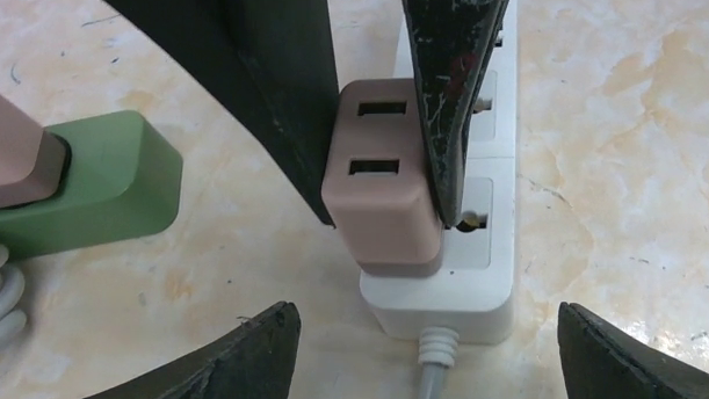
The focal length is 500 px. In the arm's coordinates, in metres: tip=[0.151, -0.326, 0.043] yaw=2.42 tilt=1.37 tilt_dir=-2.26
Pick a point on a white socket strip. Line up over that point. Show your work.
White socket strip: at (460, 298)
Where the gripper would land: (430, 326)
Error right in the image ≈ 0.010 m
Error up in the image ≈ 0.006 m
Image right, in the arm's axes = (cos(yaw), sin(yaw)) = (cos(2.42), sin(2.42)) = (-0.751, 0.661)
Image up, in the arm's axes = (-sin(yaw), cos(yaw)) = (-0.661, -0.751)
Move = error right × image right + error up × image up = 0.010 × (-0.751, 0.661) + 0.006 × (-0.661, -0.751) = (-0.011, 0.002) m
New position = tip + move = (0.151, -0.326) + (-0.011, 0.002) = (0.140, -0.324) m
Length of the move = √((-0.011)² + 0.002²) = 0.011 m
Already lined up (within 0.02 m)? 0.011 < 0.02, so yes
